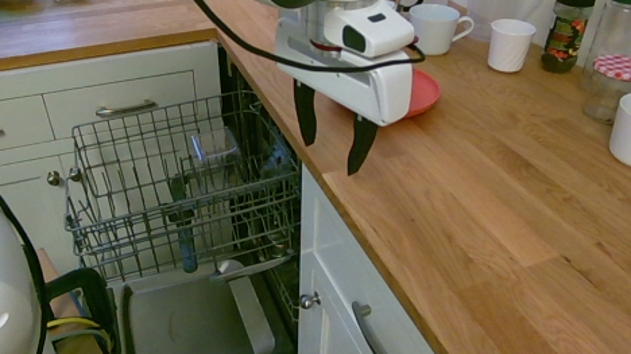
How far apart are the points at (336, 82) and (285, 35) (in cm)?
10.1
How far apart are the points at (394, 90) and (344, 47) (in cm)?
7.0
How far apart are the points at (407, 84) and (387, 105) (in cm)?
3.4
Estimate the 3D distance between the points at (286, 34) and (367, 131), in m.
0.16
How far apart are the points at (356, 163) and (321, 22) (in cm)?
18.7
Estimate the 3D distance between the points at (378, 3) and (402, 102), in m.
0.11
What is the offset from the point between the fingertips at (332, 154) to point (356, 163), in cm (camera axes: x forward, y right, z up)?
-4.4, 2.6, -1.0
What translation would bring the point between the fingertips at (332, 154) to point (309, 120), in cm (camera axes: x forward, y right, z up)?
0.5, -3.0, 4.5
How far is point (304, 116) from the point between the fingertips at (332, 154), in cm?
6.2
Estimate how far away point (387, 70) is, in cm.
54.2
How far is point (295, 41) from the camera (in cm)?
65.2
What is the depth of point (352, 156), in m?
0.65
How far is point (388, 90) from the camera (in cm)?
55.0
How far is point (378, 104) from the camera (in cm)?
56.5
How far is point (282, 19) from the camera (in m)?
0.66
